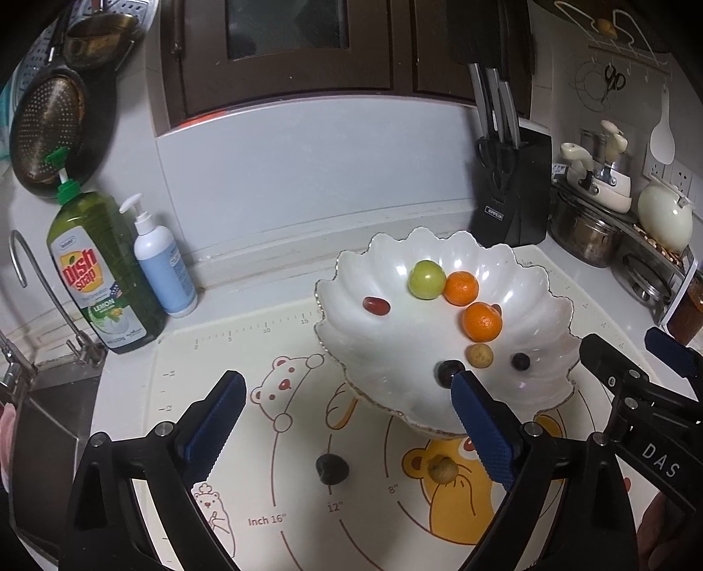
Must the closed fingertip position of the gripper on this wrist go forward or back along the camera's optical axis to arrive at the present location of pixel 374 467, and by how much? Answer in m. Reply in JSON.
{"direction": "forward", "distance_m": 0.067}

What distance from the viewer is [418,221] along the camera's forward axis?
458 millimetres

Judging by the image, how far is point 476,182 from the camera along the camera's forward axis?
0.460 metres

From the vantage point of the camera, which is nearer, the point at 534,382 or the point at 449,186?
the point at 534,382

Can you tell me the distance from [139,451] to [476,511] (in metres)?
0.238

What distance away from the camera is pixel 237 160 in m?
0.310

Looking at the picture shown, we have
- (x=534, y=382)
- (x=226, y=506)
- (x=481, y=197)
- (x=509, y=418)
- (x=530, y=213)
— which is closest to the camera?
(x=509, y=418)

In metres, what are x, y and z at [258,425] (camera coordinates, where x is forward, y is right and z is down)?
(0.230, -0.087, 0.122)

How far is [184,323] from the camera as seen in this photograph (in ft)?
1.102

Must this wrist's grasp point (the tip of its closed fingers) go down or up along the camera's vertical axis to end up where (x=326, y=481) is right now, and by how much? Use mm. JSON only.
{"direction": "down", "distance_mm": 109}

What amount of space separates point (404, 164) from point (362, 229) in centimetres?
13.1

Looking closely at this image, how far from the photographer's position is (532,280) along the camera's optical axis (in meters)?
0.286

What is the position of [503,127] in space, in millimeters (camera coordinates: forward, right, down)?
(293, 232, -256)

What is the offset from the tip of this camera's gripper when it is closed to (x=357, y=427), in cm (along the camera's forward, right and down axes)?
(9.8, 0.9, 8.4)

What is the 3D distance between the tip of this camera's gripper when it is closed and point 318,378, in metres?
0.151

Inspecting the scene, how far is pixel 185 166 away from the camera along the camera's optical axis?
28.4 cm

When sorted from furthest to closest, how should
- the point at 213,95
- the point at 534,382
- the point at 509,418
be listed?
the point at 213,95
the point at 534,382
the point at 509,418

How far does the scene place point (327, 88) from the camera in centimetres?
33.3

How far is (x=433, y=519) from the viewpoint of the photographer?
156 mm

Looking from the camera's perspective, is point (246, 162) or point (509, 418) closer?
point (509, 418)

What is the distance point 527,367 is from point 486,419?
0.223 meters

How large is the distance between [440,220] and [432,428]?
410 mm

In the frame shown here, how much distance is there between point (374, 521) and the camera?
161mm

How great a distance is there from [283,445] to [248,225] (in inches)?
12.03

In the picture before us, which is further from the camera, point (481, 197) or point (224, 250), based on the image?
point (481, 197)

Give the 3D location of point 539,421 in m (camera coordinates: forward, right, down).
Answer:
(0.206, 0.198, 0.127)

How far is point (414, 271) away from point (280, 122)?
26.6cm
